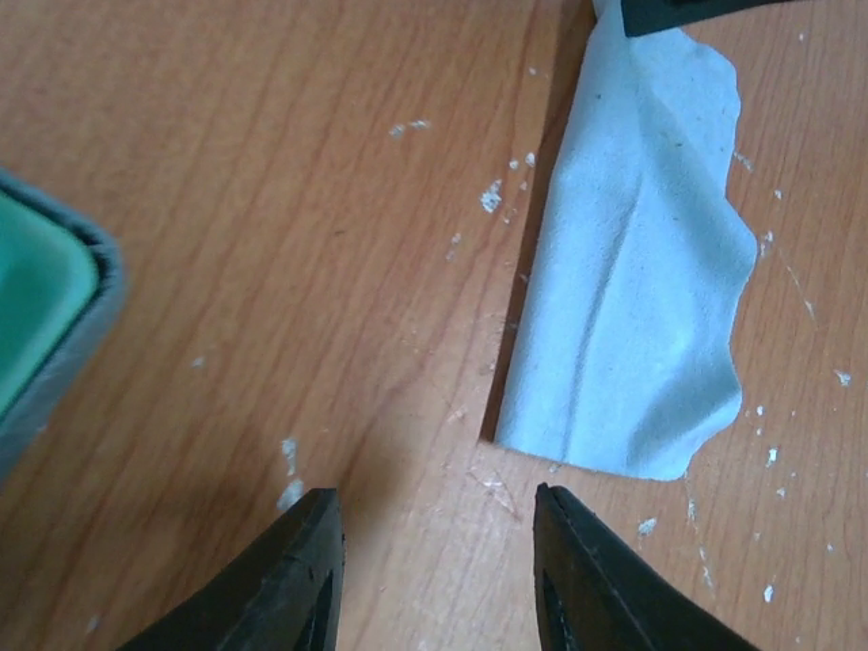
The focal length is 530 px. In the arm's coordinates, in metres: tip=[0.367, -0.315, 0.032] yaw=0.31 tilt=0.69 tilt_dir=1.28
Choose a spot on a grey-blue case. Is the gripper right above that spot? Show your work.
Grey-blue case: pixel (79, 353)
Where the gripper would land: (396, 500)
Offset right in the image ~ -0.058 m
Offset up in the image ~ 0.029 m
Image right, in the arm's axes = (cos(yaw), sin(yaw)) = (cos(0.31), sin(0.31)) = (0.952, 0.305)
Image up, in the arm's axes = (-sin(yaw), cos(yaw)) = (-0.305, 0.952)
Move = offset right * image right + offset up * image up = -0.058 * (0.952, 0.305) + 0.029 * (-0.305, 0.952) = (-0.064, 0.010) m
Target = tip + move = (0.367, -0.315) + (-0.064, 0.010) = (0.303, -0.305) m
Length of the move = sqrt((-0.064)**2 + 0.010**2) = 0.065 m
Lined up (within 0.02 m)? 0.065 >= 0.02, so no
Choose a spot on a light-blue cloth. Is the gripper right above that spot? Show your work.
Light-blue cloth: pixel (638, 312)
Where the gripper would land: (396, 500)
Offset right in the image ~ 0.067 m
Offset up in the image ~ 0.045 m
Image right, in the arm's axes = (cos(yaw), sin(yaw)) = (cos(0.31), sin(0.31)) = (0.952, 0.305)
Image up, in the arm's axes = (-sin(yaw), cos(yaw)) = (-0.305, 0.952)
Move = offset right * image right + offset up * image up = 0.067 * (0.952, 0.305) + 0.045 * (-0.305, 0.952) = (0.050, 0.063) m
Target = tip + move = (0.367, -0.315) + (0.050, 0.063) = (0.417, -0.252) m
Length of the move = sqrt(0.050**2 + 0.063**2) = 0.080 m
Lined up (within 0.02 m)? 0.080 >= 0.02, so no
